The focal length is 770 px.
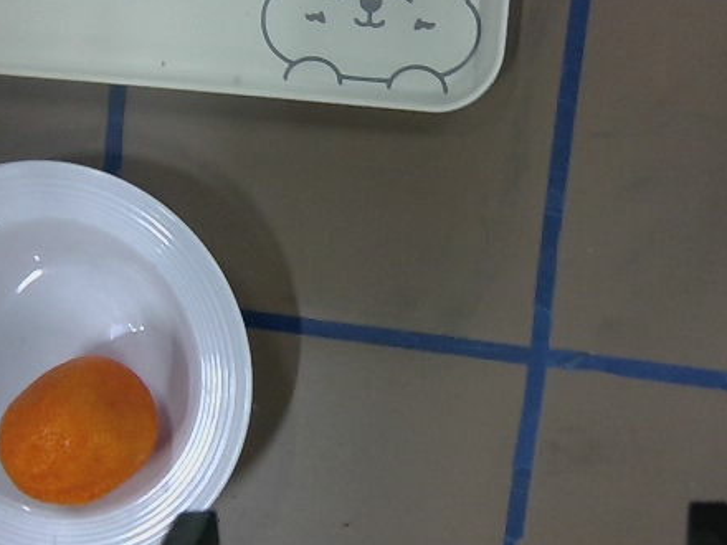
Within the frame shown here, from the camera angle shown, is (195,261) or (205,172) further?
(205,172)

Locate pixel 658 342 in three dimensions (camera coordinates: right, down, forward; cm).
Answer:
(15.5, 3.7, 40.0)

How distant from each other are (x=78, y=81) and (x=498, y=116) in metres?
0.232

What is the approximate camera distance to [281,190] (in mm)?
419

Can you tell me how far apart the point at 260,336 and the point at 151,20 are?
18.2 centimetres

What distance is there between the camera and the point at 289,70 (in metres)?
0.407

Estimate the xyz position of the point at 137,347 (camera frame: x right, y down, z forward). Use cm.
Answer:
(-12.7, 4.2, 44.1)

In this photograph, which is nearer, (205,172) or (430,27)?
(430,27)

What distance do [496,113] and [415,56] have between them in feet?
0.169

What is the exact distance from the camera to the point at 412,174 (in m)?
0.407

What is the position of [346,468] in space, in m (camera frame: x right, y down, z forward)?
(-0.010, 0.110, 0.435)

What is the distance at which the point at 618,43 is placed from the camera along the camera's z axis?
0.383m

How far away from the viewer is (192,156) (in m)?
0.424

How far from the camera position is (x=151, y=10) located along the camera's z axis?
414 mm

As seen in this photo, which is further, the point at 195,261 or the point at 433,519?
the point at 433,519

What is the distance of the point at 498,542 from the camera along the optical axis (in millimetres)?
428

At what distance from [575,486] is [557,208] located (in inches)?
5.94

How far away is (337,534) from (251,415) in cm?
8.3

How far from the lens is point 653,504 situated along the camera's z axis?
1.350 ft

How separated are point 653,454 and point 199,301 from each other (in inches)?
9.98

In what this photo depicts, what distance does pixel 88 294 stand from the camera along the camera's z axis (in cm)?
43.7
